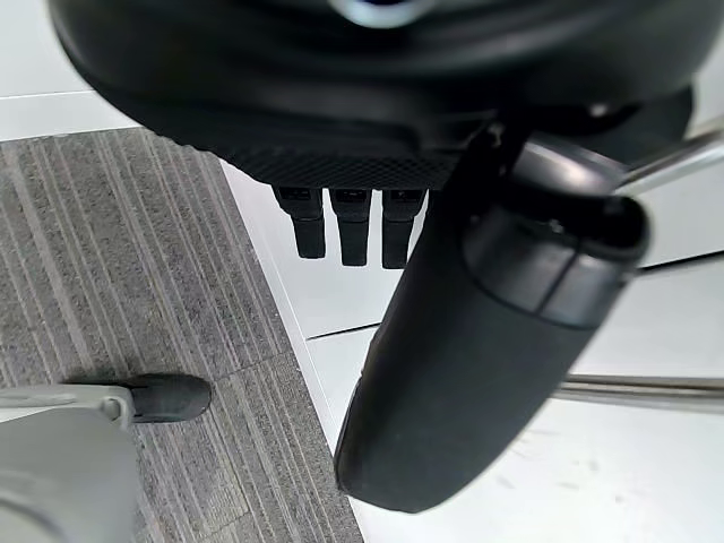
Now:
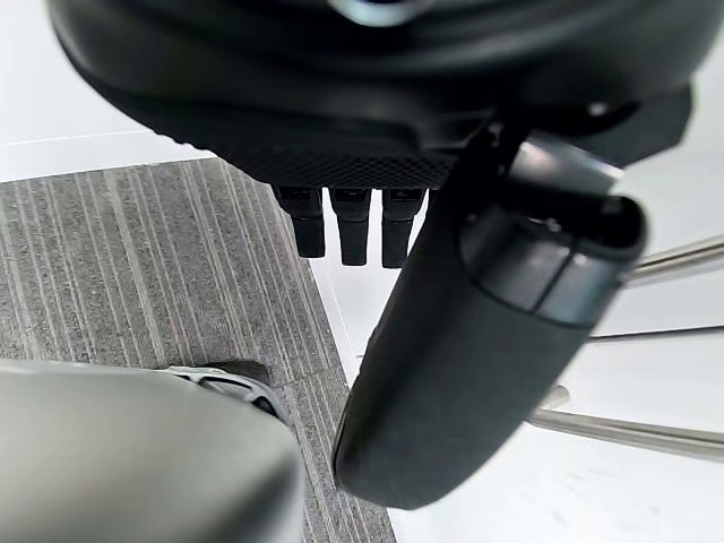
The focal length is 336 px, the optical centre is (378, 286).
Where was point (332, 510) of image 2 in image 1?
[288, 498]
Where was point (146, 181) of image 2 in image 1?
[53, 155]
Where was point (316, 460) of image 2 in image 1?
[269, 450]
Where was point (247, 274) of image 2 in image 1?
[179, 257]
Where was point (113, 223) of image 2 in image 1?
[16, 203]
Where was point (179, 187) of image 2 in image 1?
[93, 160]
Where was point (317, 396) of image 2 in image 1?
[267, 383]
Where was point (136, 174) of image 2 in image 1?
[41, 147]
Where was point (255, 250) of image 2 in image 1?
[188, 230]
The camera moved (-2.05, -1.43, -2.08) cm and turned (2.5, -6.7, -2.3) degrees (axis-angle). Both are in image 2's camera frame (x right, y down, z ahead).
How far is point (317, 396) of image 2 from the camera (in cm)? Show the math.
Match in image 1: (267, 383)
Lens distortion: small
Without the rotation = (267, 383) rotated by (-2.5, 6.7, 2.3) degrees = (304, 392)
Disparity in x = 304 − 317 = -13 px
Pixels from centre = 304 − 378 = -74 px
Depth = (focal length × move right − pixels from centre × move ahead) ÷ disparity = (336 × (-2.05) − (-74) × (-2.08)) ÷ (-13) = (-688.8 − 153.92) ÷ (-13) = -842.72 ÷ (-13) = 64.8 cm
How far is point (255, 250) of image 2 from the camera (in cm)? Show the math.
Match in image 1: (188, 230)
Lens distortion: small
Without the rotation = (188, 230) rotated by (-2.5, 6.7, 2.3) degrees = (240, 241)
Disparity in x = 240 − 255 = -15 px
Pixels from centre = 240 − 378 = -138 px
Depth = (focal length × move right − pixels from centre × move ahead) ÷ disparity = (336 × (-2.05) − (-138) × (-2.08)) ÷ (-15) = (-688.8 − 287.04) ÷ (-15) = -975.84 ÷ (-15) = 65.1 cm
